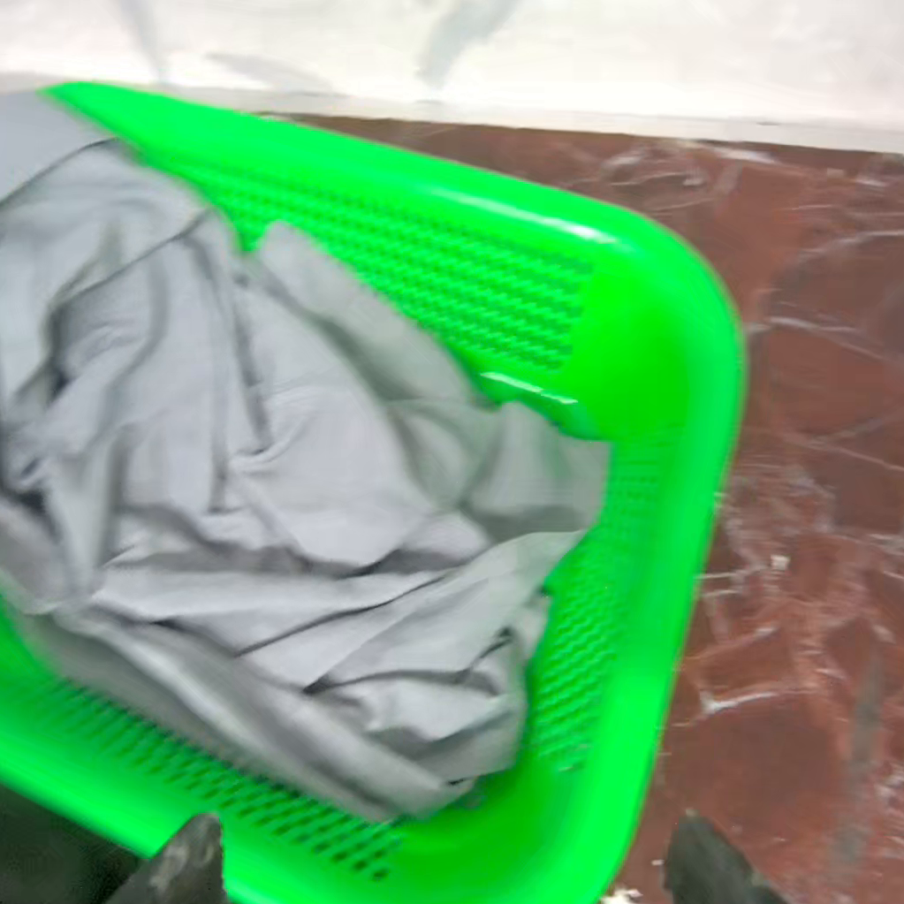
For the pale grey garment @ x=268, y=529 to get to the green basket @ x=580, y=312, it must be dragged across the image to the right.
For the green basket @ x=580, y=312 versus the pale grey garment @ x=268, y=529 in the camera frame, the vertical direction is up.
